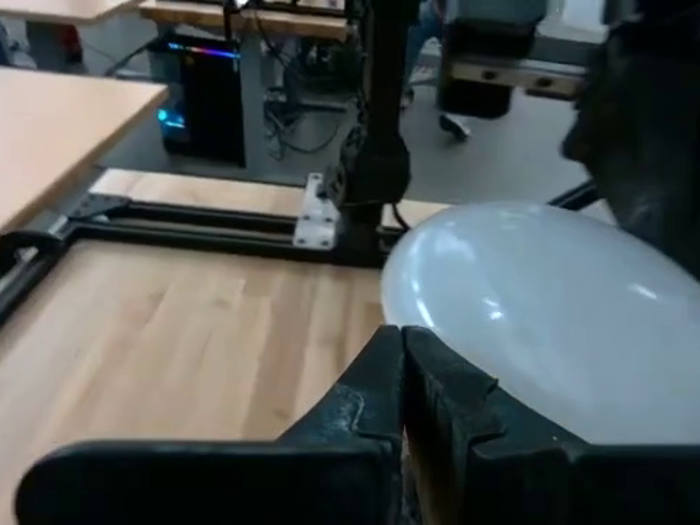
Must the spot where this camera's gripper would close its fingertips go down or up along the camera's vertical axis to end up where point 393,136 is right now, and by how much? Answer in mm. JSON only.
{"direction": "up", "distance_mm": 157}

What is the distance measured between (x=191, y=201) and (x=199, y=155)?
6.087ft

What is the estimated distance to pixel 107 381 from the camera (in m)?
0.458

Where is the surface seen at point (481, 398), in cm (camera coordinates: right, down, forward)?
(1.9, 2.0, 6.8)

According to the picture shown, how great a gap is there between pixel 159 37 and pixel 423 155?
4.799 ft

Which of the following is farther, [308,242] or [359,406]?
[308,242]

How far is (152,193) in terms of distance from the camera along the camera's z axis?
711 mm

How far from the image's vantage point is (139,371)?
0.469m

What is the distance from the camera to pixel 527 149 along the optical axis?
2858mm

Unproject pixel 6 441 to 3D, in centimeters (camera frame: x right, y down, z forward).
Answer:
(-29.3, 15.2, 40.6)

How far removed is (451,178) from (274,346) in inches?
85.99

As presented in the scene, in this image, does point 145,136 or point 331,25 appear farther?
point 145,136

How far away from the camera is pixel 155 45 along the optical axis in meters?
2.176

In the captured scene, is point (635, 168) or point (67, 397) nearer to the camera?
point (635, 168)

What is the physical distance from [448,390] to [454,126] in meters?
3.045

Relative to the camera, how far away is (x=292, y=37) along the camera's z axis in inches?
72.89

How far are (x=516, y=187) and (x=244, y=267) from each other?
86.14 inches

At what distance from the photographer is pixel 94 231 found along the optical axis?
0.619 metres

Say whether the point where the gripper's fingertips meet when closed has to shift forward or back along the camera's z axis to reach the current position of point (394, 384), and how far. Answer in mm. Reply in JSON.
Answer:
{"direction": "back", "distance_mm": 35}

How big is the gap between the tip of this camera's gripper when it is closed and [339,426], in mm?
50

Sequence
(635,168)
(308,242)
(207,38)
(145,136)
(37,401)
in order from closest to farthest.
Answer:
(635,168)
(37,401)
(308,242)
(207,38)
(145,136)

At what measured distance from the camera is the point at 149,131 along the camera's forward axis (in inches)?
96.48

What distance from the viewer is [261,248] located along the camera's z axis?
24.05 inches

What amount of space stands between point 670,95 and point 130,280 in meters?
0.561

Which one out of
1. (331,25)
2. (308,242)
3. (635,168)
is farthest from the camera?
(331,25)

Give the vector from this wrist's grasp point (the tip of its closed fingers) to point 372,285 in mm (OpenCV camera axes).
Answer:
(15, 8, 479)

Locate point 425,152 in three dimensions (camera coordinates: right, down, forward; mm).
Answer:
(438, -640, 2739)
